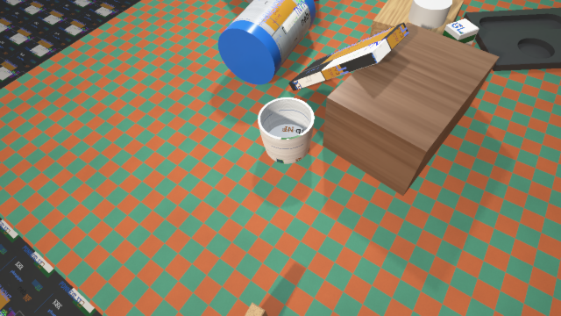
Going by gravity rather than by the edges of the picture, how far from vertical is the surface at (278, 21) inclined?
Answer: 51°
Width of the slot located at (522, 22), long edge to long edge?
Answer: 3.2 cm
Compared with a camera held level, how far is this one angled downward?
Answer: 55°
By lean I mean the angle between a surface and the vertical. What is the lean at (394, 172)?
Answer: 0°
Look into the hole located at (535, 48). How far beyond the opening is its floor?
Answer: 0.7 cm
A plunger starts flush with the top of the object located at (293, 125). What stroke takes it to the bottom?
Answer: 3.3 cm
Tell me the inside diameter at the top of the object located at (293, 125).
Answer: 4.6 cm
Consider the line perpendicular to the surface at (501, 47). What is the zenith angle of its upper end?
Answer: 0°
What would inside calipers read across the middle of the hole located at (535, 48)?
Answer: 3.8 cm
